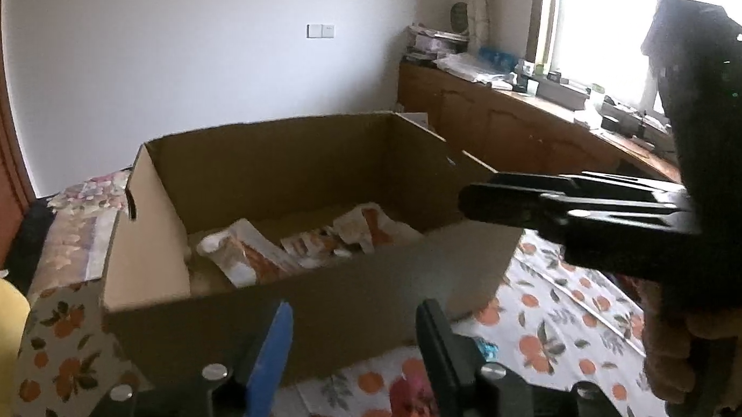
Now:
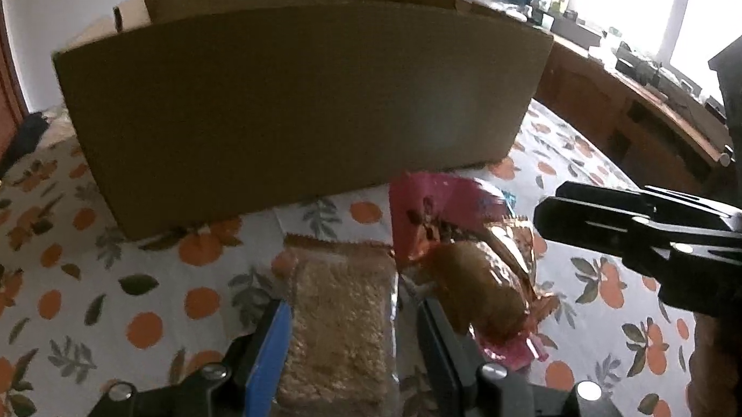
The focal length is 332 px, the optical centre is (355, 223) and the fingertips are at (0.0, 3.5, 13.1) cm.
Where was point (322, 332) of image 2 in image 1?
out of view
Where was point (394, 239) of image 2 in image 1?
[393, 414]
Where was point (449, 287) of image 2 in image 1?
out of view
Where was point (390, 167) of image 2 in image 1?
[390, 335]
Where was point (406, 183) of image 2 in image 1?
[402, 381]
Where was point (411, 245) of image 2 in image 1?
out of view
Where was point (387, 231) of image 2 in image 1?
[387, 401]
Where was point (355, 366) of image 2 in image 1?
out of view
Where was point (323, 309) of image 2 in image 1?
out of view
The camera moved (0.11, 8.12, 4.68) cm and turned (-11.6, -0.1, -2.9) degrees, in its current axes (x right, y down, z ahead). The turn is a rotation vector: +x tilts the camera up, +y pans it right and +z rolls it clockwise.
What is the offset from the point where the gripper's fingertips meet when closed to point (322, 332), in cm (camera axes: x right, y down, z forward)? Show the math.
Same point in image 1: out of view, so can't triangulate
Depth ≈ 13.1 cm
Right of the camera ≈ -1.3 cm
Down from the camera ≈ 4.5 cm
Offset = (right, down, depth) - fingertips = (-1.3, 4.5, 13.1) - (0.0, 3.5, 13.1) = (-1.3, 1.0, 0.0) cm
Is that point where the fingertips would close? yes
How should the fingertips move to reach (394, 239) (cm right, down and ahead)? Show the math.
Same point in image 1: (393, 414)
Lens distortion: too large to triangulate
Depth ≈ 15.9 cm
Right of the camera = (x - centre x) × depth / focal length = (394 - 355) × 15.9 / 332 = 1.9 cm
Down from the camera = (y - centre y) × depth / focal length = (239 - 223) × 15.9 / 332 = 0.8 cm
Offset = (right, down, depth) - fingertips = (1.9, 0.8, 15.9) - (0.0, 3.5, 13.1) = (1.9, -2.7, 2.8) cm
Is that point where the fingertips would close? no
